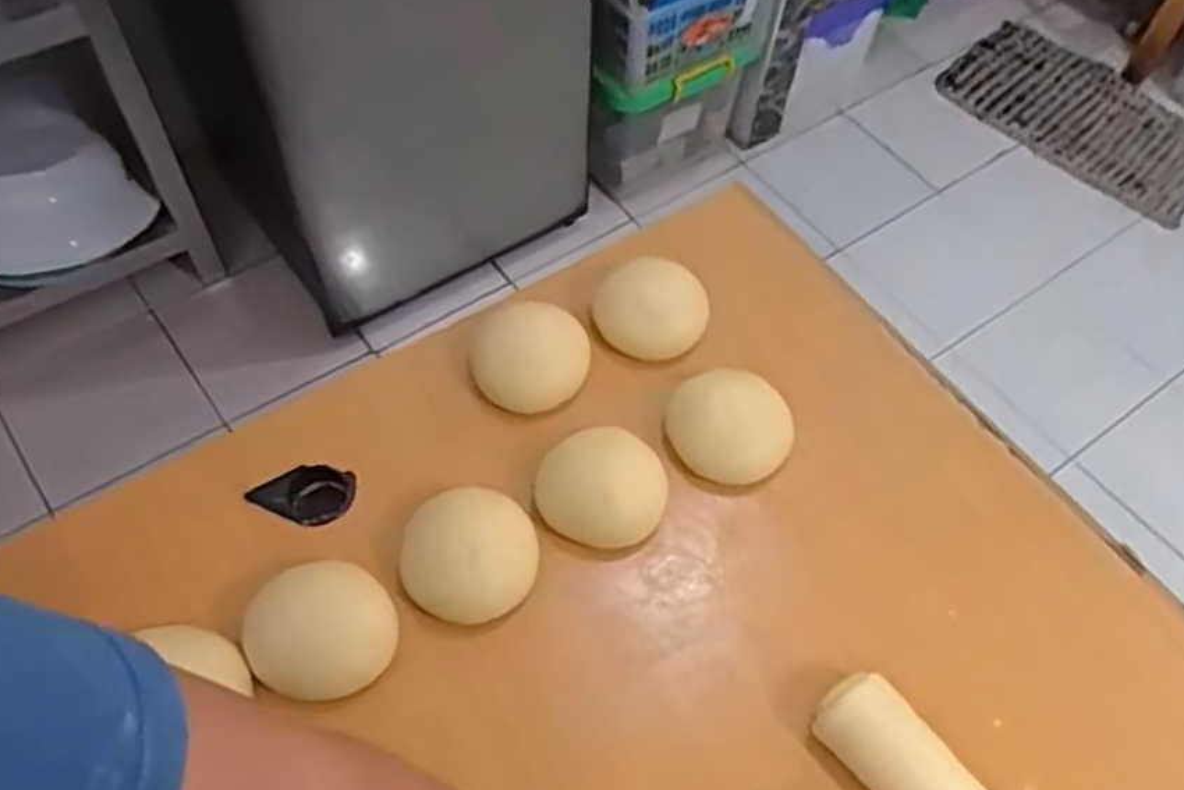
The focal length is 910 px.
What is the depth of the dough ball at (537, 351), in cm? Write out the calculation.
Edges: (468, 358), (591, 358)
Physical span ≈ 10.0 cm
Span in pixels = 591 − 468 = 123 px
Depth = focal length × physical span / span in pixels = 910 × 10.0 / 123 = 74.0 cm
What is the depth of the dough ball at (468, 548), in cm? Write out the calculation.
Edges: (398, 556), (540, 556)
Physical span ≈ 10.2 cm
Span in pixels = 540 − 398 = 142 px
Depth = focal length × physical span / span in pixels = 910 × 10.2 / 142 = 65.4 cm
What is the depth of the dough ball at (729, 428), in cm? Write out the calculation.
Edges: (663, 428), (794, 428)
Physical span ≈ 10.3 cm
Span in pixels = 794 − 663 = 131 px
Depth = focal length × physical span / span in pixels = 910 × 10.3 / 131 = 71.5 cm
